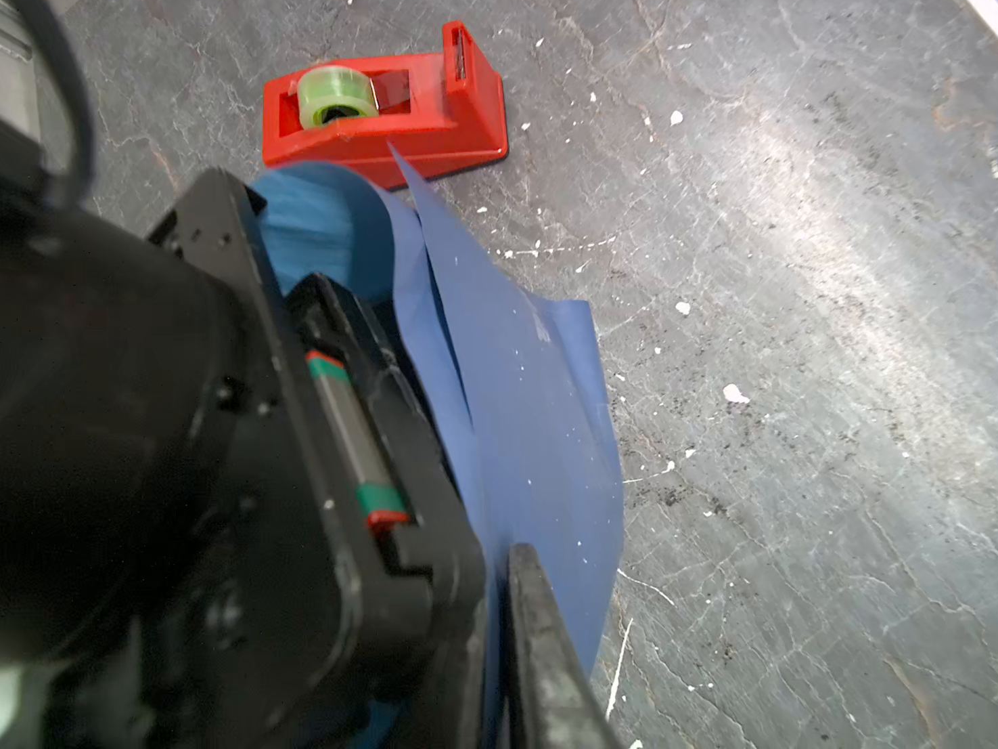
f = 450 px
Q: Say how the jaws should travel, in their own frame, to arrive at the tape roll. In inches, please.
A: 3.7 inches to the left, 3.2 inches up, 9.4 inches forward.
